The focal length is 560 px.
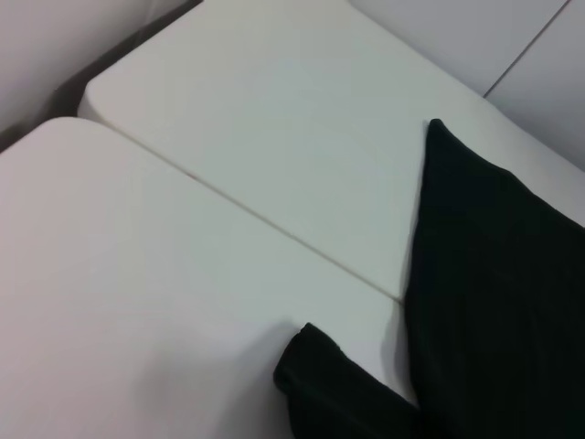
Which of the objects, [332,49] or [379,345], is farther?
[332,49]

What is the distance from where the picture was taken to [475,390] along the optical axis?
0.325 m

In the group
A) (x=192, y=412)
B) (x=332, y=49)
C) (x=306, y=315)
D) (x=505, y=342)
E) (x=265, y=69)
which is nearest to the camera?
(x=192, y=412)

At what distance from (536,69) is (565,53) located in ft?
0.137

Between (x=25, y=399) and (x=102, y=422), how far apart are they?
0.090 feet

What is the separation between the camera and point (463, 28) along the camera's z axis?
0.801m

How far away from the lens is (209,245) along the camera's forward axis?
0.296m

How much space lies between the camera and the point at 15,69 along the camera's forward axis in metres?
0.335

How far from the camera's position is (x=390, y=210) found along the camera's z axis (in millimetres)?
434

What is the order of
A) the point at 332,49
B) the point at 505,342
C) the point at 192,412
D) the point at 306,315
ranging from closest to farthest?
the point at 192,412 → the point at 306,315 → the point at 505,342 → the point at 332,49

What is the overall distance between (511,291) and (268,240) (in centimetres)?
22.2

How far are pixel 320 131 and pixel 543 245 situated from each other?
9.90 inches

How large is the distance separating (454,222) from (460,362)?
0.161m

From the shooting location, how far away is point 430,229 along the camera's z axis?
1.442 ft

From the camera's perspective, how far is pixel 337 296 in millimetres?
322

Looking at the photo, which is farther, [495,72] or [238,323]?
[495,72]

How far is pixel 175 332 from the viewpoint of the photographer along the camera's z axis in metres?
0.244

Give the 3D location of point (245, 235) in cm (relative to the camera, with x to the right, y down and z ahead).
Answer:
(-2.3, 0.7, 31.7)

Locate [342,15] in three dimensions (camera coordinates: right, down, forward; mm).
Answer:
(76, -283, 764)

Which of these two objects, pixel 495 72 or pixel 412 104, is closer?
pixel 412 104

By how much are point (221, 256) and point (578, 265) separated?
414mm

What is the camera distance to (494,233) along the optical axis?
49.9 cm

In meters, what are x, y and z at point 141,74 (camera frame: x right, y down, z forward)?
(-0.098, -0.100, 0.379)
